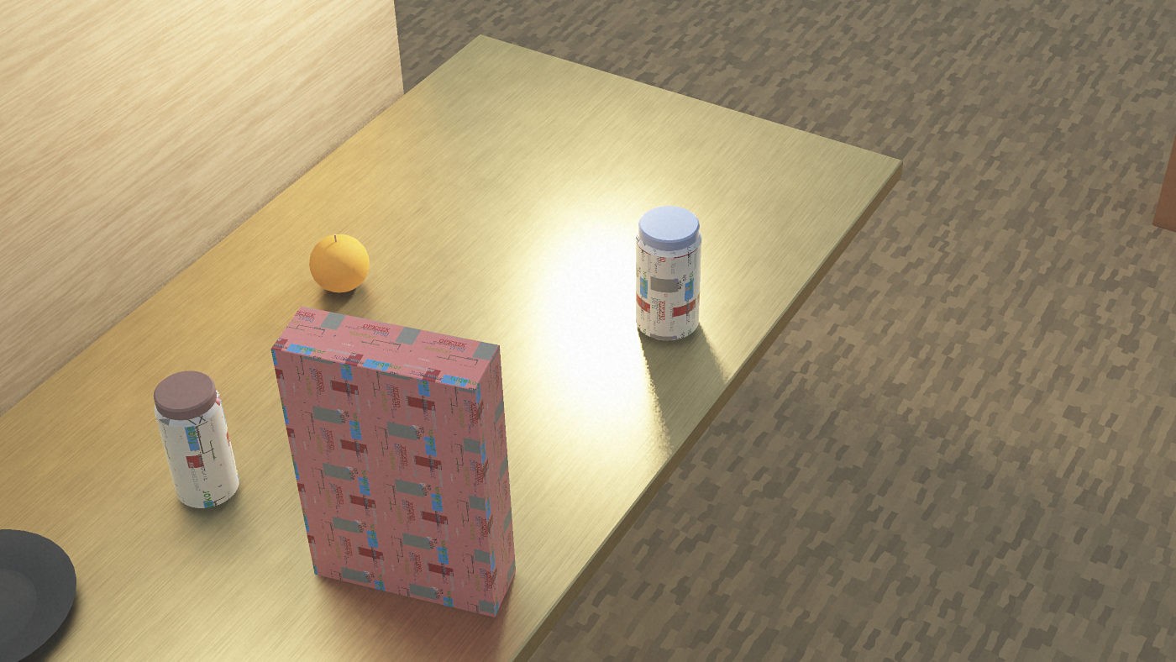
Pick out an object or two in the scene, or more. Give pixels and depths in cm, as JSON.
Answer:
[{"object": "jar", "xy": [668, 273], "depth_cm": 176.6}]

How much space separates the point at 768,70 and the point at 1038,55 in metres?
0.676

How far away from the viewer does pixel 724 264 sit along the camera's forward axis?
1.943 metres

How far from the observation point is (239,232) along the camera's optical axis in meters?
2.010

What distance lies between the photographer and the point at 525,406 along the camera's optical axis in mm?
1759

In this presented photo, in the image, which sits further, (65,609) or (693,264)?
(693,264)

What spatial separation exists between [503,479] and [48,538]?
0.483 m

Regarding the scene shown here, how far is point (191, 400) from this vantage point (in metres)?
1.568

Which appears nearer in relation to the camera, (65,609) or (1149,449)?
(65,609)

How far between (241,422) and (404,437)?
40.3 cm

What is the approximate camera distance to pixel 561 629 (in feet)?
8.659

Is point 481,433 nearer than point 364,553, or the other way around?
point 481,433

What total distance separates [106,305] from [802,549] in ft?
4.160

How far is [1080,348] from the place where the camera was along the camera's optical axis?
3.147 m

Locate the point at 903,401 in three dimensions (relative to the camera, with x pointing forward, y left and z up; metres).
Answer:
(3.041, -0.598, -0.133)

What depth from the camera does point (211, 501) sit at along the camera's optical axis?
163.9cm

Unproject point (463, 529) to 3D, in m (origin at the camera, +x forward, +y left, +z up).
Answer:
(1.464, 0.114, -0.181)

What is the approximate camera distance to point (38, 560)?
1.585 meters
